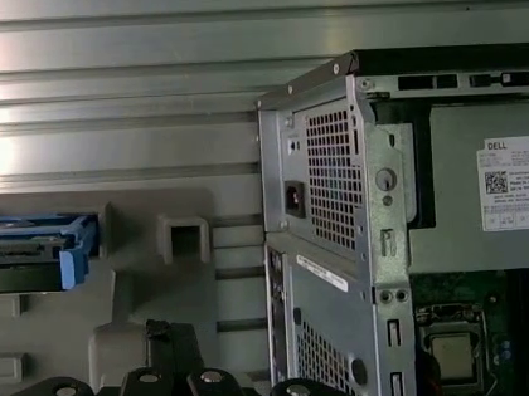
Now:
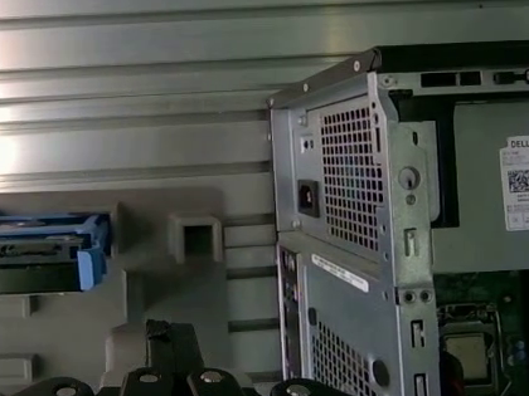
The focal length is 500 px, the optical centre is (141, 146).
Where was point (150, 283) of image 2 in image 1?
[140, 283]
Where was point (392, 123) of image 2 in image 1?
[369, 126]
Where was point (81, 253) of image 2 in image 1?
[63, 253]
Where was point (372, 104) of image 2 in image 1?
[350, 107]
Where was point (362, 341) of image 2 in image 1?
[342, 340]
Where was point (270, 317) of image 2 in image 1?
[258, 317]
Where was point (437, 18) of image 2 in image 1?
[425, 20]
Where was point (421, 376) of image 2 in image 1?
[397, 374]
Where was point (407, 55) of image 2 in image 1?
[385, 59]
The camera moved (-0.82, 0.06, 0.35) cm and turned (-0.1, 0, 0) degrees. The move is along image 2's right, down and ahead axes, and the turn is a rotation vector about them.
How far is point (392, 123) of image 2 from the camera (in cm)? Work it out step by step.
Same point in image 1: (369, 126)
Lens distortion: small
Corrected for the turn = (369, 126) rotated by (0.1, 0, 0) degrees = (369, 125)
Disparity in x = 369 − 392 = -23 px
Pixels from centre = 369 − 141 = 228 px
Depth = (focal length × move right − pixels from centre × move ahead) ÷ disparity = (500 × (-0.82) − 228 × 0.35) ÷ (-23) = (-410 − 79.8) ÷ (-23) = -489.8 ÷ (-23) = 21.3 cm
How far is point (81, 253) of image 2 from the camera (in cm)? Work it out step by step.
Same point in image 1: (63, 253)
Lens distortion: small
Corrected for the turn = (63, 253) rotated by (0.1, 0, 0) degrees = (63, 252)
Disparity in x = 63 − 81 = -18 px
Pixels from centre = 63 − 141 = -78 px
Depth = (focal length × move right − pixels from centre × move ahead) ÷ disparity = (500 × (-0.82) − (-78) × 0.35) ÷ (-18) = (-410 − (-27.3)) ÷ (-18) = -382.7 ÷ (-18) = 21.3 cm
